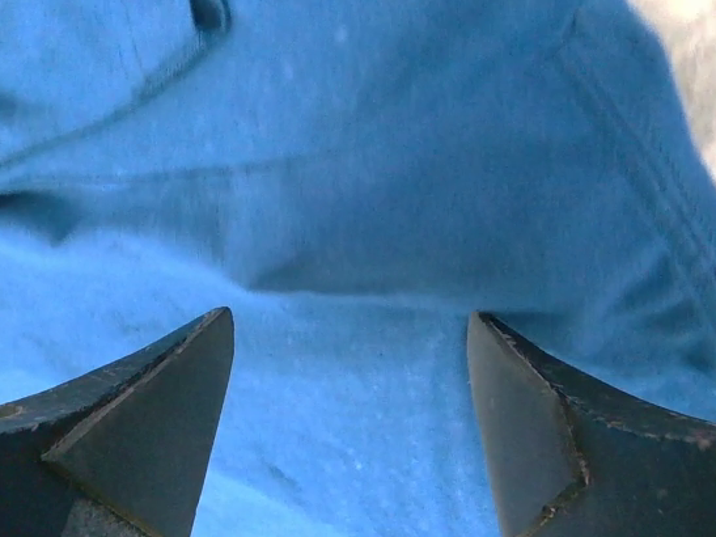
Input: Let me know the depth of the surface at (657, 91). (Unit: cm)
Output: 10.4
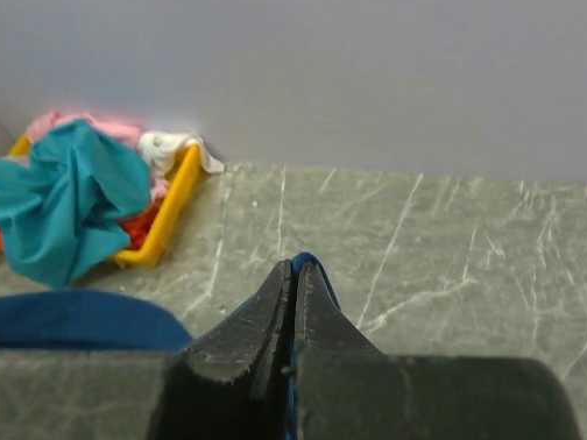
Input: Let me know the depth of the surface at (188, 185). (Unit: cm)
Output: 79.4
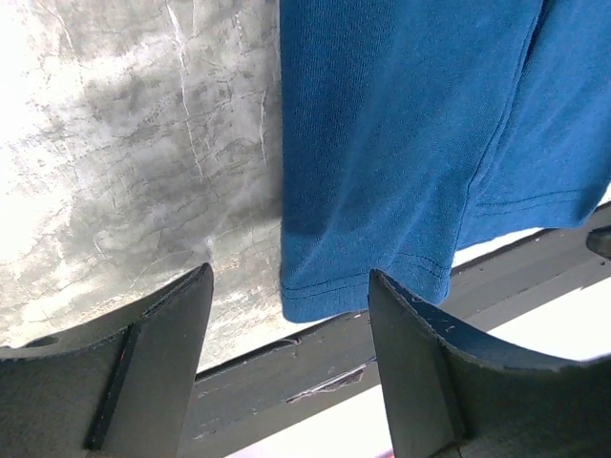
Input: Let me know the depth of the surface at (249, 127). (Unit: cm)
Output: 12.4
